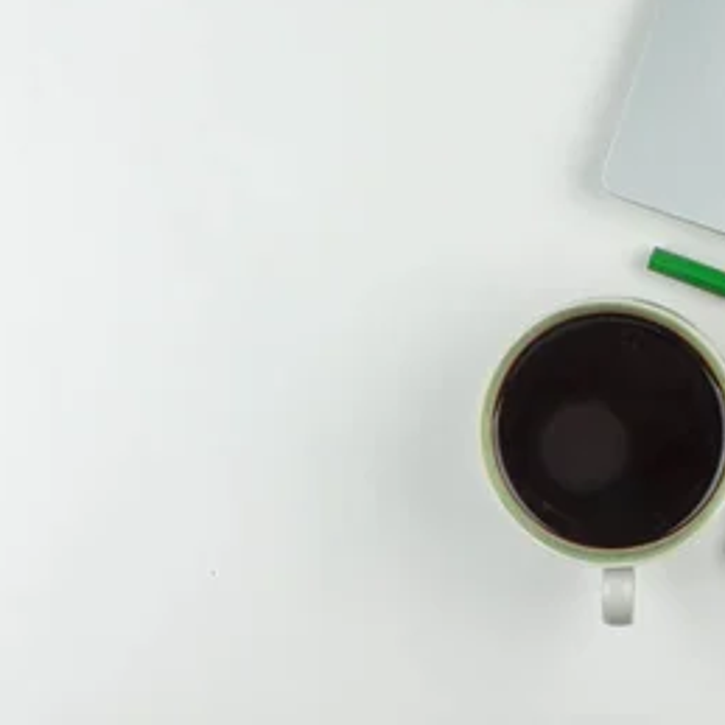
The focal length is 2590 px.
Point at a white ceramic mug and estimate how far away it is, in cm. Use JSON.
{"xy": [611, 438], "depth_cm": 79.8}
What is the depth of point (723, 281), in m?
0.82
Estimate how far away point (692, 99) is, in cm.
81.7
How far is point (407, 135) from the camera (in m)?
0.84
